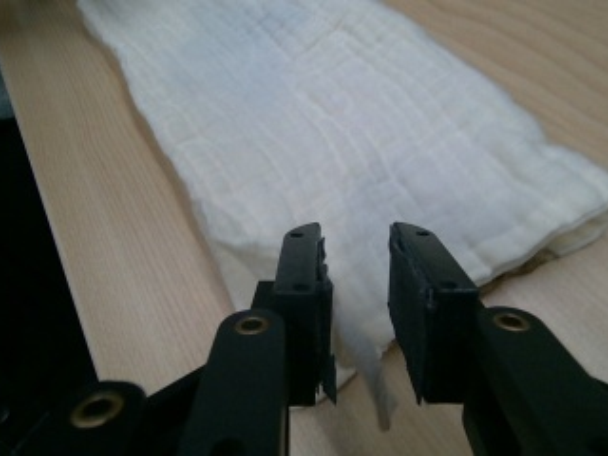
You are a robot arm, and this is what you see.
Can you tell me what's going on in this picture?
A black two-fingered gripper is held open over the near end of a folded, pale cloth on a light wood-grain surface.
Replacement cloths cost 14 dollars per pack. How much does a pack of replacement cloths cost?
A pack costs 14 dollars.
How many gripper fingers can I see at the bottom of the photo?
Two fingers
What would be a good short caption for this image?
Black gripper poised at the edge of a folded white cloth.
Would you say pixel (x=553, y=141) sits under 7 cm away from the camera?
No.
Give me the depth of the cloth located at (x=346, y=122).
18.8 cm.
